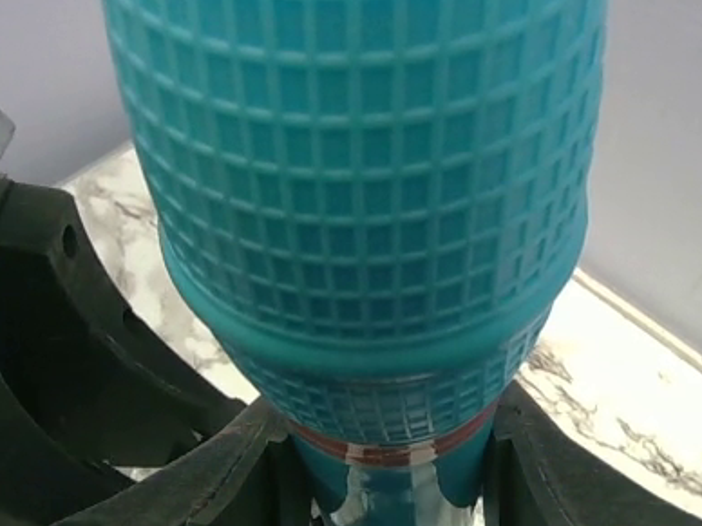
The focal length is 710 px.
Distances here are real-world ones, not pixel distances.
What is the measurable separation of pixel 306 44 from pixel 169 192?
2.3 cm

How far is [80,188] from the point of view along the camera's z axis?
0.660m

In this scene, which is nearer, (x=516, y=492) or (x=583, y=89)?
(x=583, y=89)

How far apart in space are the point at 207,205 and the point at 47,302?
125 mm

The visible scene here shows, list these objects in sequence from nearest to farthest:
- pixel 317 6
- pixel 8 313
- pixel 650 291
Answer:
pixel 317 6 < pixel 8 313 < pixel 650 291

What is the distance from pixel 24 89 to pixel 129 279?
0.197 meters

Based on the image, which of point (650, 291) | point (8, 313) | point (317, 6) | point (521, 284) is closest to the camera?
point (317, 6)

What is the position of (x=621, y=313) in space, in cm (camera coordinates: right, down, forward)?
(20.7, 3.9, 52.5)

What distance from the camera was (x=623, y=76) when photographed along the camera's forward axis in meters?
0.418

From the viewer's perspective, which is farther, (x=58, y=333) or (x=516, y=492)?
(x=58, y=333)

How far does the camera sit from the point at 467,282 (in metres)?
0.066

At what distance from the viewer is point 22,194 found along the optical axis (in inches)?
6.78

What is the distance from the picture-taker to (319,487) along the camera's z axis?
0.116 meters

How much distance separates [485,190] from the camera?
0.195ft

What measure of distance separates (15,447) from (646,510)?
0.398 ft

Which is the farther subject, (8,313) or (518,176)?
(8,313)

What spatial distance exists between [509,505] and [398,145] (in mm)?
58

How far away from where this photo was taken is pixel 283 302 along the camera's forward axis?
2.68 inches

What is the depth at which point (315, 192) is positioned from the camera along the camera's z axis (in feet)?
0.191

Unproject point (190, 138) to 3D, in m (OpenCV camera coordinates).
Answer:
(-0.013, -0.010, 0.060)

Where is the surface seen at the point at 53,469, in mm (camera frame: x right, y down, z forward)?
(-62, 43, 153)

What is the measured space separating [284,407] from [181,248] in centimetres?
2.5

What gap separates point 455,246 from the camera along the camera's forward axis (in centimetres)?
6.2
